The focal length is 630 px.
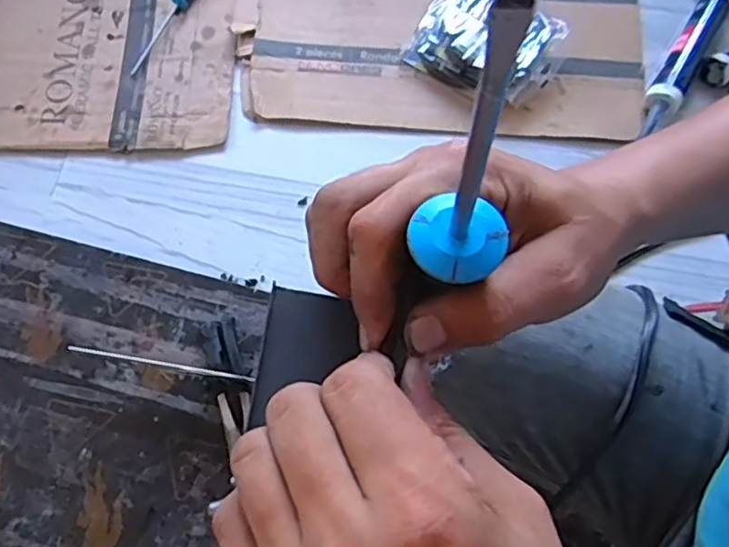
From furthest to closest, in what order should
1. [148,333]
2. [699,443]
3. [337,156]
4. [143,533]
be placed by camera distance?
[337,156] > [148,333] > [143,533] > [699,443]

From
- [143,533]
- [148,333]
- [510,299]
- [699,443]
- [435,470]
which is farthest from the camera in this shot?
[148,333]

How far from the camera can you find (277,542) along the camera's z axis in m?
0.16

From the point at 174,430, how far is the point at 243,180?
14.47 inches

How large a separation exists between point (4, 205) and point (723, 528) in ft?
3.02

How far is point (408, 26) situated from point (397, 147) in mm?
220

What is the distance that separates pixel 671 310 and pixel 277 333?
13.29 inches

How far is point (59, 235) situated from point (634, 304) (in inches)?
29.84

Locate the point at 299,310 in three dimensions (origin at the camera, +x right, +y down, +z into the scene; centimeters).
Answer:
(-2.5, 1.4, 23.9)

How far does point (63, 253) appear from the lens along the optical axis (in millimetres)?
853

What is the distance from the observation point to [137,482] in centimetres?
76.7

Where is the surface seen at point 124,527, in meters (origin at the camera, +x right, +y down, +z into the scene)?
(-0.296, 0.312, 0.749)

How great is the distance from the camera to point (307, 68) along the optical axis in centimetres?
97.3

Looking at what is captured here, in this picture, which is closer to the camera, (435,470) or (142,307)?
(435,470)

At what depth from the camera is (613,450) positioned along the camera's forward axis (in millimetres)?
435

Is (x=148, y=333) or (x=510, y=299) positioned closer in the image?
(x=510, y=299)

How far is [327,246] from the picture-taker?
22.1 centimetres

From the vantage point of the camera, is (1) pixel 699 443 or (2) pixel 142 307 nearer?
(1) pixel 699 443

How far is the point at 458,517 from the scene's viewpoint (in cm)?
15.1

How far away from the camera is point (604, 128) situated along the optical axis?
3.130 ft

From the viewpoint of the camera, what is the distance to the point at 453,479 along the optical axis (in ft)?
0.52

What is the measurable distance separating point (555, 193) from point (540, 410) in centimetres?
22.7

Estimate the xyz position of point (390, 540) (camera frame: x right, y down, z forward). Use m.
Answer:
(0.006, 0.062, 0.148)
